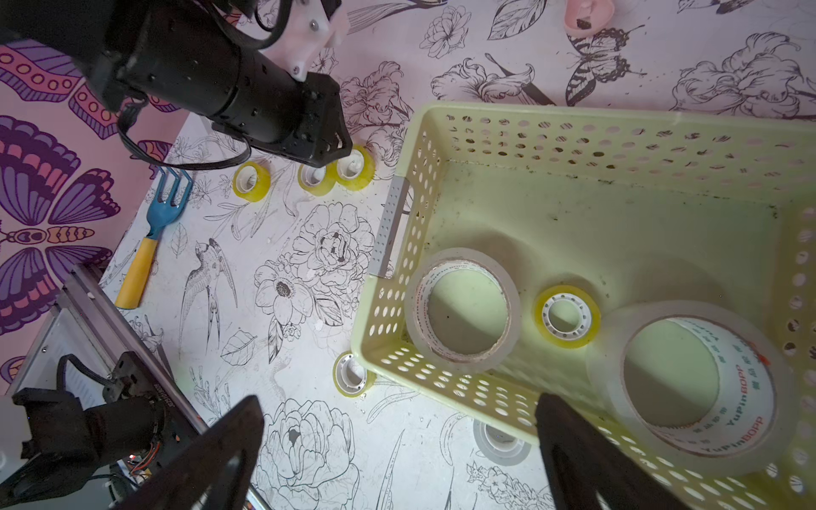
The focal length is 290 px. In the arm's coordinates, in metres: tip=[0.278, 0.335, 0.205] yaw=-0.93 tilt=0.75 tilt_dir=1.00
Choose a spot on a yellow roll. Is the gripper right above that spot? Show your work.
Yellow roll: at (573, 338)
Going straight down, the gripper lands at: (459, 361)
Offset right in the image ≈ 0.089 m
Offset up in the image ≈ 0.017 m
Image right, in the arm's axes = (cos(yaw), sin(yaw)) = (cos(-0.93), sin(-0.93)) = (0.598, -0.802)
Image up, in the arm's axes = (-sin(yaw), cos(yaw)) = (0.802, 0.598)
Move = offset right × image right + offset up × image up = 0.089 × (0.598, -0.802) + 0.017 × (0.802, 0.598) = (0.067, -0.061) m
Goal = tip + move = (0.278, 0.335) + (0.067, -0.061) = (0.345, 0.274) m
Length of the move = √(0.067² + (-0.061)²) = 0.091 m
Lined up (within 0.02 m)? 0.091 ≥ 0.02, so no
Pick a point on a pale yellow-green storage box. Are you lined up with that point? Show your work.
Pale yellow-green storage box: at (638, 206)
Going straight down, the gripper lands at: (459, 361)
Offset right in the image ≈ 0.154 m
Offset up in the image ≈ 0.122 m
Image right, in the arm's axes = (cos(yaw), sin(yaw)) = (cos(-0.93), sin(-0.93)) = (0.598, -0.802)
Image up, in the arm's axes = (-sin(yaw), cos(yaw)) = (0.802, 0.598)
Move = offset right × image right + offset up × image up = 0.154 × (0.598, -0.802) + 0.122 × (0.802, 0.598) = (0.190, -0.051) m
Goal = tip + move = (0.278, 0.335) + (0.190, -0.051) = (0.468, 0.284) m
Length of the move = √(0.190² + (-0.051)²) = 0.197 m
Lined up (within 0.02 m)? 0.197 ≥ 0.02, so no
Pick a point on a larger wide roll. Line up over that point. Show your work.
Larger wide roll: at (740, 436)
Going straight down, the gripper lands at: (459, 361)
Offset right in the image ≈ 0.172 m
Offset up in the image ≈ -0.036 m
Image right, in the arm's axes = (cos(yaw), sin(yaw)) = (cos(-0.93), sin(-0.93)) = (0.598, -0.802)
Image up, in the arm's axes = (-sin(yaw), cos(yaw)) = (0.802, 0.598)
Move = offset right × image right + offset up × image up = 0.172 × (0.598, -0.802) + (-0.036) × (0.802, 0.598) = (0.074, -0.159) m
Goal = tip + move = (0.278, 0.335) + (0.074, -0.159) = (0.352, 0.176) m
Length of the move = √(0.074² + (-0.159)²) = 0.175 m
Lined up before moving (within 0.02 m)? 0.175 ≥ 0.02, so no
